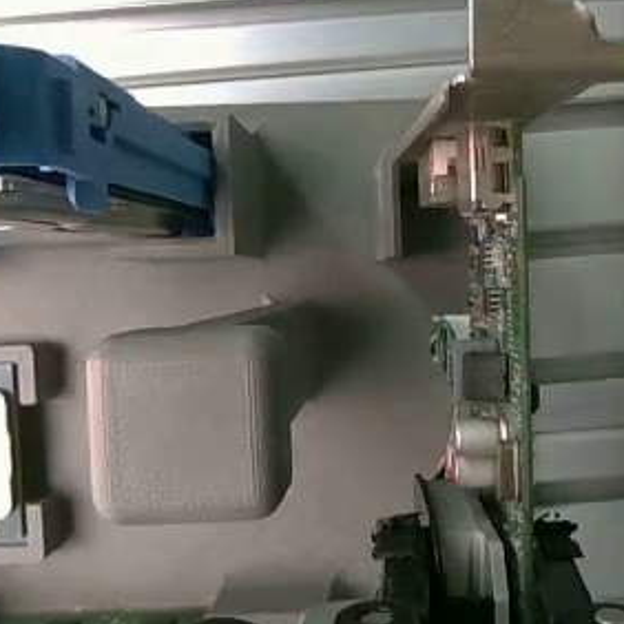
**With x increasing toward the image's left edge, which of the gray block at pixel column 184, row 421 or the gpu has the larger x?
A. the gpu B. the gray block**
B

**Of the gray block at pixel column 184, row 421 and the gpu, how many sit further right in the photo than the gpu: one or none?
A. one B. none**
B

